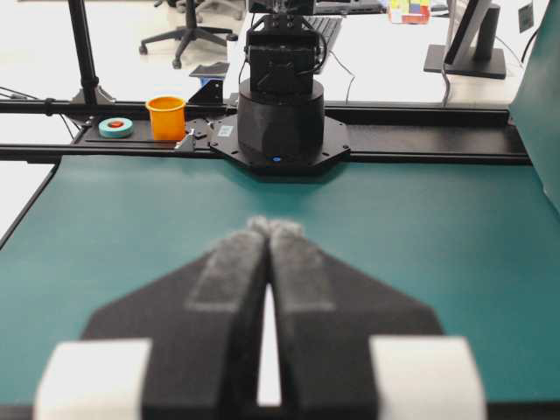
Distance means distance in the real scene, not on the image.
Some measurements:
The spot at column 210, row 241 to the spot at column 352, row 30, how far? Round it. Tell me briefly.
Answer: Approximately 1.04 meters.
The spot at column 302, row 74 to the spot at column 280, row 139, how far? Round it. Tell me briefly.
Answer: Approximately 0.09 meters.
The spot at column 348, row 36 to the spot at column 129, row 69, how far? Round it. Tell me briefly.
Answer: Approximately 1.66 meters.
does the spot at column 302, row 74 exceed 1 meter in distance from the camera
Answer: no
Work out how far the spot at column 352, row 30 is from the camera's viewpoint. Round it. Tell me briefly.
Answer: Maybe 1.49 meters.
Camera-wise, the spot at column 129, row 69 or the spot at column 537, row 195, which is closer? Answer in a sentence.
Answer: It looks like the spot at column 537, row 195 is nearer.
please estimate depth for the spot at column 348, row 36
Round it. Tell me briefly.
Answer: About 1.44 meters.
Find the distance between the spot at column 210, row 241 and the camera. Round it. Tell me briefly.
Answer: Roughly 0.64 meters.
